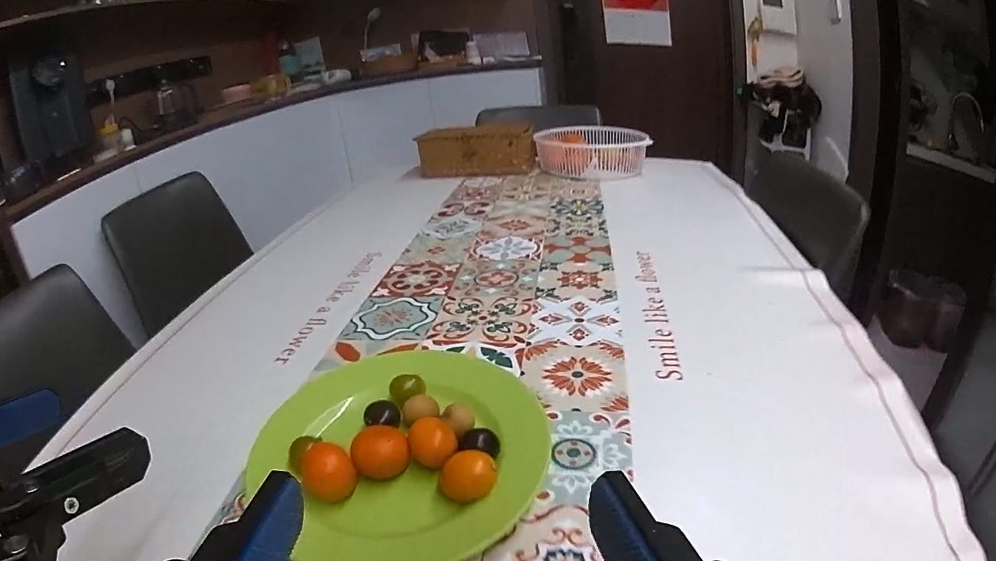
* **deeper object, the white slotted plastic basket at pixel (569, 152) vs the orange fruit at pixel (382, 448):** The white slotted plastic basket.
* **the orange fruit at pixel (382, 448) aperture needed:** 40 mm.
